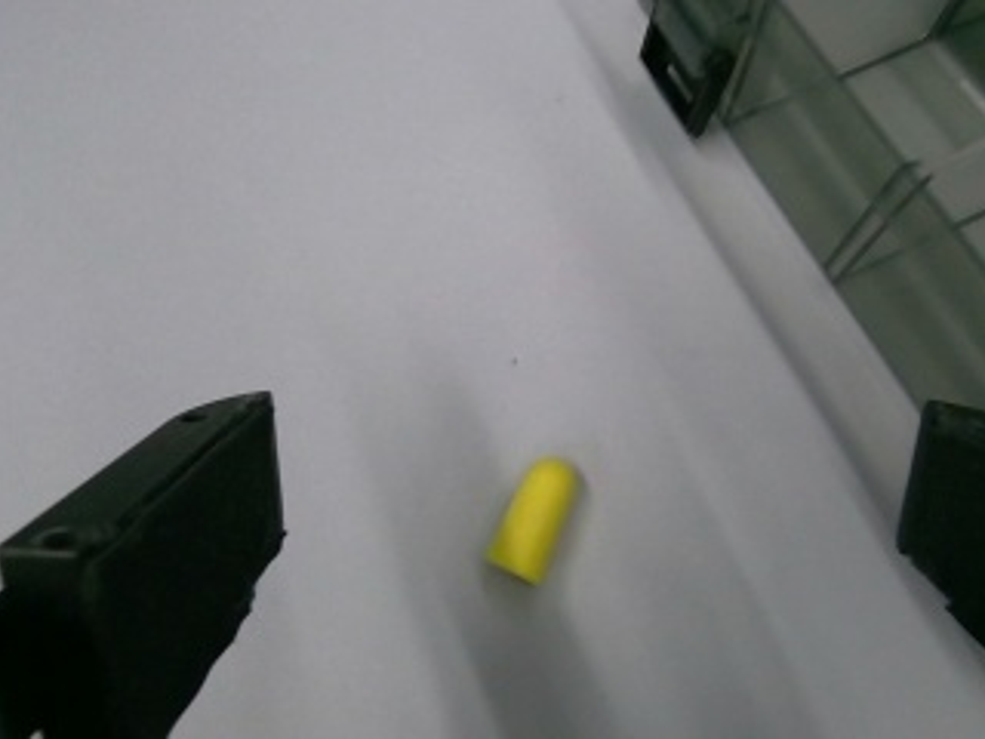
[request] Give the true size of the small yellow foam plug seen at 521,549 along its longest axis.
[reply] ~1.0 inches
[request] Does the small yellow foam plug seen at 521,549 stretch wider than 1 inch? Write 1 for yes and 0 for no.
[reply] 0
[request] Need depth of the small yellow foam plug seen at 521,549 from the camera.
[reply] ~5.0 inches
